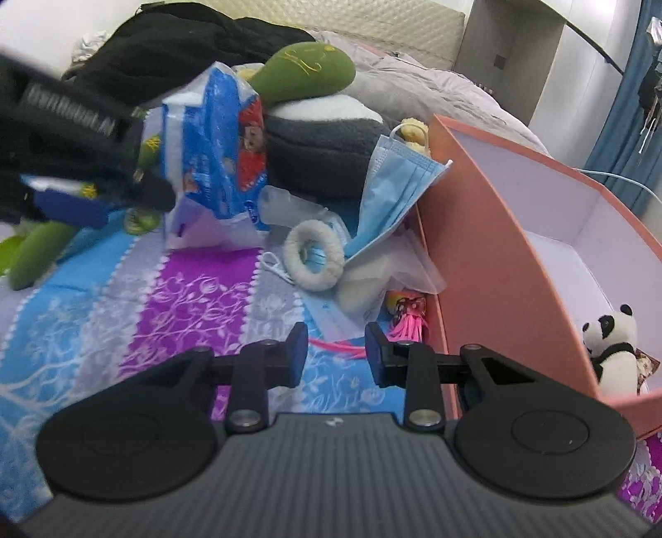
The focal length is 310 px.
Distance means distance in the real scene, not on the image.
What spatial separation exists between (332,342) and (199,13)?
0.665 m

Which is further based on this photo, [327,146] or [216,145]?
[327,146]

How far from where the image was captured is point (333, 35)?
0.842m

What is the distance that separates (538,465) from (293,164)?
0.947 feet

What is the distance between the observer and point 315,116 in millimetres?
281

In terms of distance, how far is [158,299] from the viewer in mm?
199

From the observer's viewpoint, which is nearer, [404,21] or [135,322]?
[135,322]

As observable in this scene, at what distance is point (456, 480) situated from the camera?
1.50 inches

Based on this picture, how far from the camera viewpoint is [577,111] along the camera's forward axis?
1398 millimetres

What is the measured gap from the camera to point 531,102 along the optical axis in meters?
1.444

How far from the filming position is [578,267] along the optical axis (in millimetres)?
351

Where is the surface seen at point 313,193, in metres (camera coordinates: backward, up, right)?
(-0.308, 0.063, -0.023)

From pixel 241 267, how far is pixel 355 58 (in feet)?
3.143

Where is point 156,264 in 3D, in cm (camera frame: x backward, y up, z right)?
(-22.2, -0.7, -14.8)

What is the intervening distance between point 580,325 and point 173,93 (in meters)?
0.711

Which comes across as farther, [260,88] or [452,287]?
[260,88]

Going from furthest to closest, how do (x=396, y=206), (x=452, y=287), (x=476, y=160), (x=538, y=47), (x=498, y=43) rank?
(x=498, y=43), (x=538, y=47), (x=476, y=160), (x=396, y=206), (x=452, y=287)

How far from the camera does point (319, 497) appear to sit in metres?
0.037

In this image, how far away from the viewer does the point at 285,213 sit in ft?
0.898

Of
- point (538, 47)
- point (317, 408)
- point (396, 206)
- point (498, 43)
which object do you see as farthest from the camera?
point (498, 43)

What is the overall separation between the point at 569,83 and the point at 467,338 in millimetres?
2097

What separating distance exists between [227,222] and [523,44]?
7.284 ft

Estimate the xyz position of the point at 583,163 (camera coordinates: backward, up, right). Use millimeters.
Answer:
(-1680, 694, 1858)
